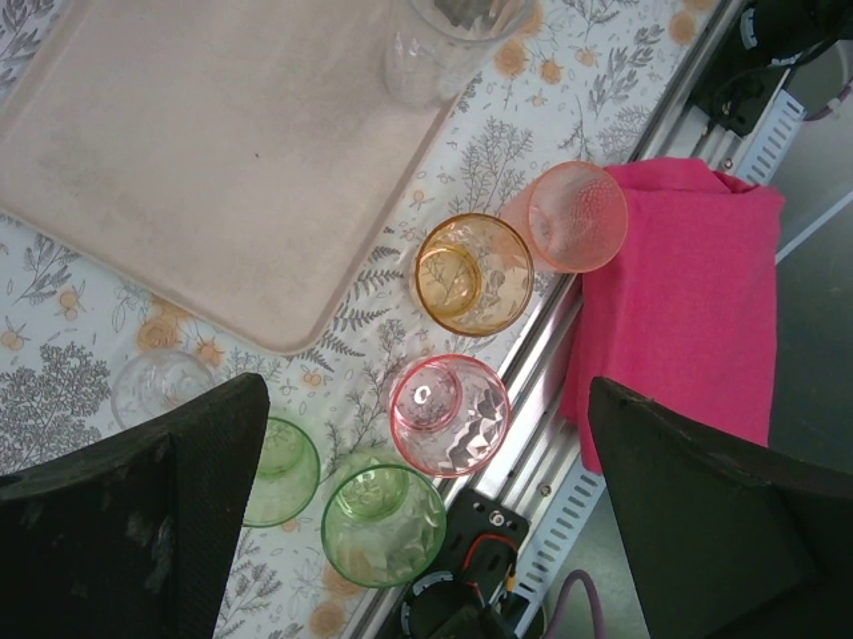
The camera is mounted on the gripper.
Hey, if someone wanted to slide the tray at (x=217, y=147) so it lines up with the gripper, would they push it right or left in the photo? right
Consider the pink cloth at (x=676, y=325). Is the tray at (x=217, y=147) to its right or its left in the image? left
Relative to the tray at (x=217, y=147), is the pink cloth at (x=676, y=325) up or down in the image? down
